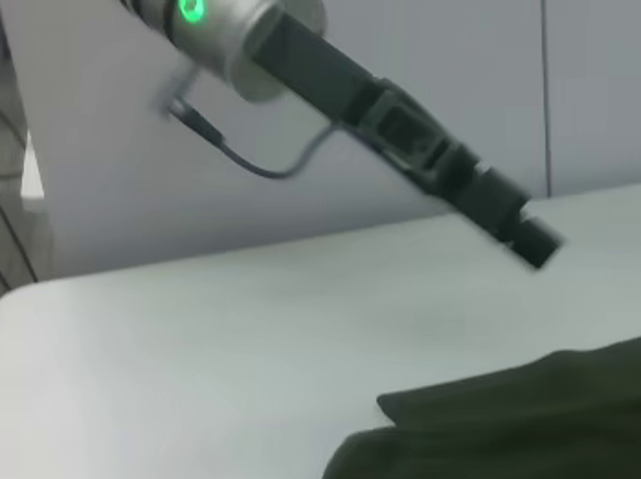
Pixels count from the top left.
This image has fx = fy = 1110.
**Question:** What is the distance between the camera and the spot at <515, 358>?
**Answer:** It's 63.4cm away.

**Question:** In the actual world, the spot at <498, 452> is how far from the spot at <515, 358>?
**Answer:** Looks like 10.3cm.

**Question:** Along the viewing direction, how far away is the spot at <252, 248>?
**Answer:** About 85.8cm from the camera.

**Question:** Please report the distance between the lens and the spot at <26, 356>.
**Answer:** Estimated at 72.0cm.

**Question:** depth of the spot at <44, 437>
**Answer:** Approximately 61.6cm.

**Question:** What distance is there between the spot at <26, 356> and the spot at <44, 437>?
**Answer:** Somewhere around 11.5cm.

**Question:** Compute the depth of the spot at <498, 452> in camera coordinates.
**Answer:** It's 54.0cm away.

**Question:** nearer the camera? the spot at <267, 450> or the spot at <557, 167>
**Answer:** It looks like the spot at <267, 450> is nearer.

